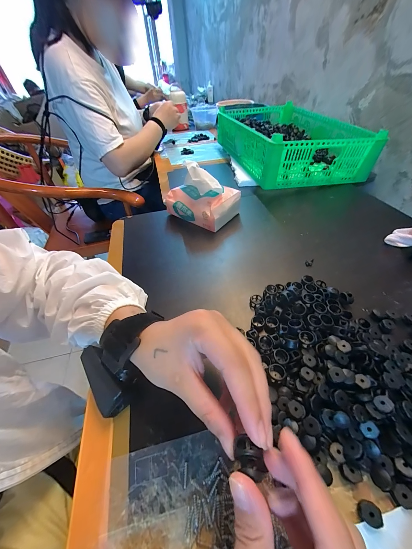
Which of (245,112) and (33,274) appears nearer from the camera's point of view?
(33,274)

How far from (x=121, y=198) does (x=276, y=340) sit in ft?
2.40

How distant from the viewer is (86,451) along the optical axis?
187 millimetres

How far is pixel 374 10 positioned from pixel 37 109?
2545 mm

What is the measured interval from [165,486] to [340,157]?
25.70 inches

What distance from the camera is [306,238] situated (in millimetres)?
389

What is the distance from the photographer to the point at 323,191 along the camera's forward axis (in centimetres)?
52.2

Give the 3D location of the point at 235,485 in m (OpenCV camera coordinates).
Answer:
(0.016, 0.111, 0.108)

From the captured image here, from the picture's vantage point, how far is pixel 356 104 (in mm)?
591

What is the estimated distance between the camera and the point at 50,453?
0.797 feet

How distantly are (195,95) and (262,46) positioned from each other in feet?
3.29

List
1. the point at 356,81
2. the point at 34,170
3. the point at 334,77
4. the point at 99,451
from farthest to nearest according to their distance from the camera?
the point at 34,170, the point at 334,77, the point at 356,81, the point at 99,451

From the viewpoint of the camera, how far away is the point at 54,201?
100.9 centimetres

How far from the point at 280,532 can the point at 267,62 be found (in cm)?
142.9

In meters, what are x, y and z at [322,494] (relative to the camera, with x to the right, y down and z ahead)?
(0.059, 0.112, 0.105)

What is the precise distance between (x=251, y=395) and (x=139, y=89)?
6.243ft

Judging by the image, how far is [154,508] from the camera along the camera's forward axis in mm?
162

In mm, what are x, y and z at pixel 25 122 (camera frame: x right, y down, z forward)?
(-1686, -1420, 1933)

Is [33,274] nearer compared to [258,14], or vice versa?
[33,274]

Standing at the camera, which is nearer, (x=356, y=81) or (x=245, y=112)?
(x=356, y=81)

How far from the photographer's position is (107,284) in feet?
0.86

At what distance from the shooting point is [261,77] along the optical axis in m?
1.02

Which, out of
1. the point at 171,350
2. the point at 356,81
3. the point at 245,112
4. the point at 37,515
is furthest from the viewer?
the point at 245,112
